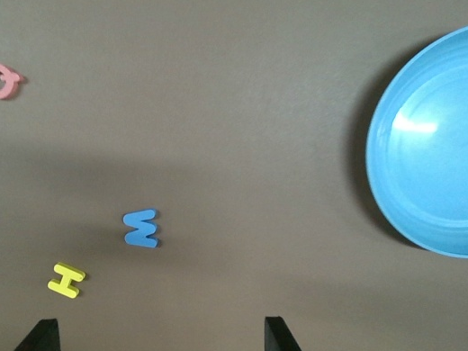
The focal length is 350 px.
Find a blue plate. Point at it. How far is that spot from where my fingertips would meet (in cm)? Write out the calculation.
Where the fingertips would meet: pixel (162, 322), depth ≈ 16.4 cm
Blue plate: pixel (418, 151), depth ≈ 31.0 cm
Forward = object depth - fingertip depth = 31.0 - 16.4 = 14.6 cm
Right of the fingertips ≈ 22.1 cm
Down from the fingertips ≈ -10.0 cm
Straight-line distance = √(forward² + right² + down²) = √(14.6² + 22.1² + (-10.0)²) = 28.3 cm
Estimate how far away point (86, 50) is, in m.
0.324
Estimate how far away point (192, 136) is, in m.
0.330
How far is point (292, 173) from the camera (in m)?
0.329
